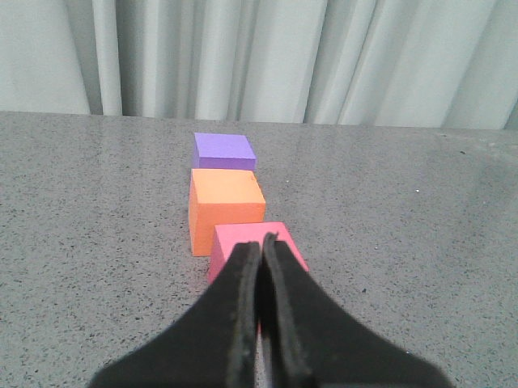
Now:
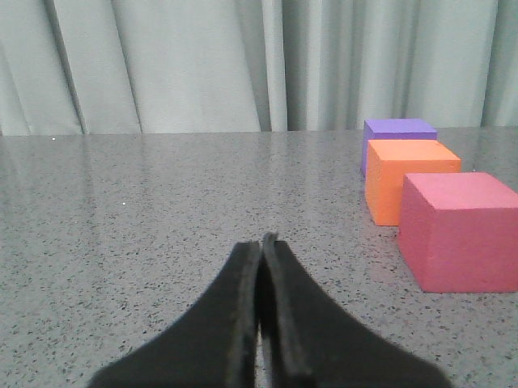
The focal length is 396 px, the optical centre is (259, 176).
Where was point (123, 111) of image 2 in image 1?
out of view
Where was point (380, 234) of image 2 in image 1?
[194, 268]
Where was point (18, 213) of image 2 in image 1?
out of view
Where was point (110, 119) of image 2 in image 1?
out of view
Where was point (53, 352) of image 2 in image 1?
out of view
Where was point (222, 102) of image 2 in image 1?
[40, 79]
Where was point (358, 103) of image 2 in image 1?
[197, 91]
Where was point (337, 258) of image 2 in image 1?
[150, 303]
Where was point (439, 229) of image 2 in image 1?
hidden
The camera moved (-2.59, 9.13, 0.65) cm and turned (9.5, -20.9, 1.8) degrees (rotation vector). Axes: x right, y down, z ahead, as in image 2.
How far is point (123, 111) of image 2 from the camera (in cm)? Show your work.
In image 1: out of view, so can't triangulate
Estimated depth ≈ 64.1 cm
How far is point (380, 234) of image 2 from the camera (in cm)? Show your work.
In image 1: (194, 268)
Lens distortion: small
Without the rotation = (194, 268) rotated by (-9.5, 20.9, -1.8) degrees = (345, 342)
Shift in y = 342 − 234 = 108 px
Pixels from centre = 342 − 176 = 166 px
Depth = (focal length × move down − pixels from centre × move ahead) / shift = (396 × 9.13 − 166 × 0.65) / 108 = (3615.48 − 107.9) / 108 = 3507.58 / 108 = 32.5 cm
